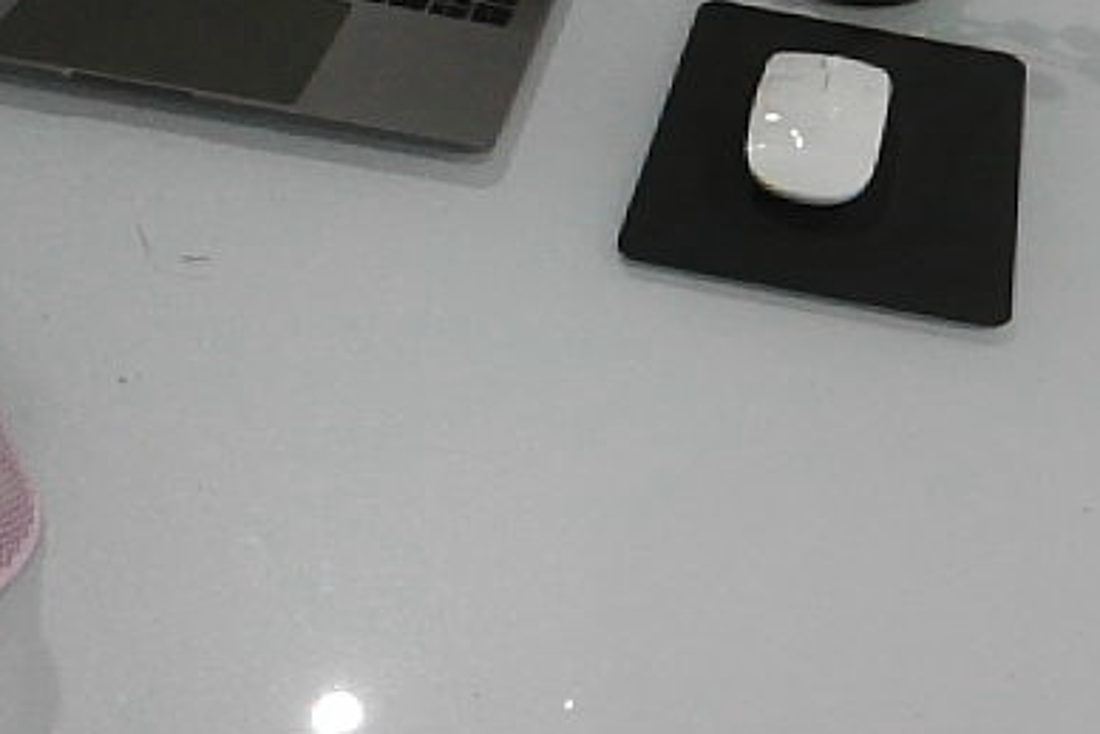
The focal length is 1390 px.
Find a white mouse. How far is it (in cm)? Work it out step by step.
Position in the image: (820, 103)
Opposite edges: (753, 115), (881, 141)
Apparent size = √((881 - 753)² + (141 - 115)²) = 131 px
Real size ≈ 5.7 cm
Distance = focal length · real size / apparent size = 1390 · 5.7 / 131 = 60.5 cm
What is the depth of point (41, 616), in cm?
42.9
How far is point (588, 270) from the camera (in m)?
0.561
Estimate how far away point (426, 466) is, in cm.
48.6
